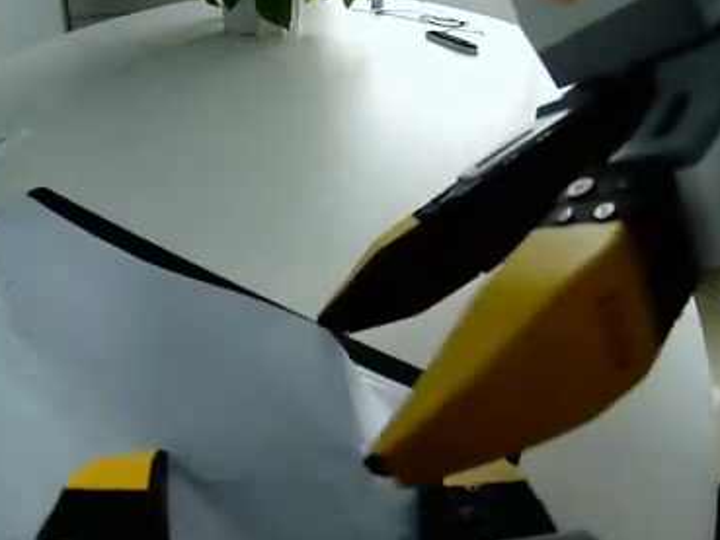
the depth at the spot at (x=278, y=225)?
0.220 m
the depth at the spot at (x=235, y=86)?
0.380 m
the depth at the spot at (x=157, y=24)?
0.685 m
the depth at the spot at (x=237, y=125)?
0.307 m
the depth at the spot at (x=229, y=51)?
0.493 m
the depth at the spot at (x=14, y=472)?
0.089 m
